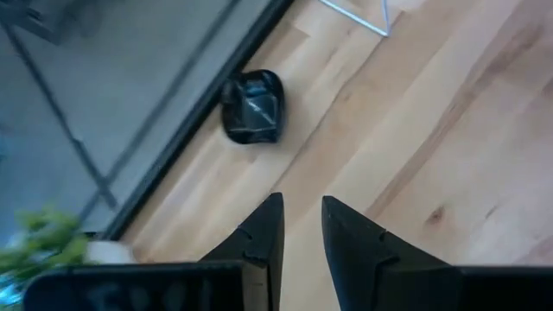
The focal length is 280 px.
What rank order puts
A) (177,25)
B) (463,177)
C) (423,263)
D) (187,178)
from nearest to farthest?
(423,263), (463,177), (187,178), (177,25)

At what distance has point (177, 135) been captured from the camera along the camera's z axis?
1.213ft

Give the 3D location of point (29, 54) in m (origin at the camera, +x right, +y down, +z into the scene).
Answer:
(-2.266, -0.938, 2.519)

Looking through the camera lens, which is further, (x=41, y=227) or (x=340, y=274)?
(x=41, y=227)

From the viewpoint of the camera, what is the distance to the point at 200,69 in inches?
62.36

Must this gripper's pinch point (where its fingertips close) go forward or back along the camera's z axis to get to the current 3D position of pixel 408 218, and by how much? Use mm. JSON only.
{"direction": "forward", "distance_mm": 141}

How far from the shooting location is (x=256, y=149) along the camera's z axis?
33.2 centimetres

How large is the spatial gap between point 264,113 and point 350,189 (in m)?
0.12

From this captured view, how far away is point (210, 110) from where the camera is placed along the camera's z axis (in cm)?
36.5

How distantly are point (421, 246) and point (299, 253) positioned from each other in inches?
4.48

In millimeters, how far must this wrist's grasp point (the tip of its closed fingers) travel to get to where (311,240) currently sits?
187

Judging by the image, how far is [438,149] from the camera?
0.826 ft

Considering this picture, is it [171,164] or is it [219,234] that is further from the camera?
[171,164]

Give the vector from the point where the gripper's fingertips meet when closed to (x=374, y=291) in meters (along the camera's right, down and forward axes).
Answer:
(0.011, 0.011, -0.048)

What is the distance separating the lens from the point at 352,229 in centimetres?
7.6

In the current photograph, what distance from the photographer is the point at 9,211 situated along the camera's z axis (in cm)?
216.5

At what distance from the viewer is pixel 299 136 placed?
0.31m

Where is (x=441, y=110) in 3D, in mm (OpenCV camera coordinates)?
(151, -44, 257)

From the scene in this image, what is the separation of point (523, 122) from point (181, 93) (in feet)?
5.28

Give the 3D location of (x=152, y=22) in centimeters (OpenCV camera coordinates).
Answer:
(-85.4, -91.3, 187.3)

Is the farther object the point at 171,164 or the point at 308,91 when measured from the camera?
the point at 171,164

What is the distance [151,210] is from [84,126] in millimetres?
2011

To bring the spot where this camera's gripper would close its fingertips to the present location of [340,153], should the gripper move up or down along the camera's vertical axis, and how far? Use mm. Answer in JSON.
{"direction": "up", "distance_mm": 24}

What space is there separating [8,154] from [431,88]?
10.520 ft

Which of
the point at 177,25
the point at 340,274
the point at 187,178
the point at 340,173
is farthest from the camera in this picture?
the point at 177,25

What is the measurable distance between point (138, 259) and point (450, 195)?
378 mm

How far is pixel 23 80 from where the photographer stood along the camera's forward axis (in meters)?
2.47
